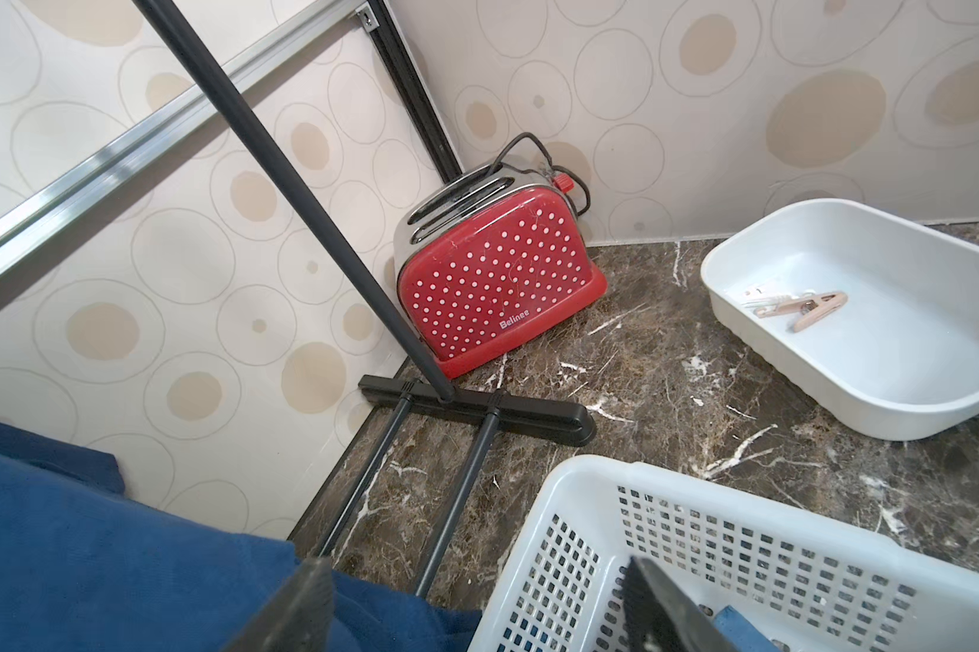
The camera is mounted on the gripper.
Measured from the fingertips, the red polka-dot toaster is 43.9 cm away.
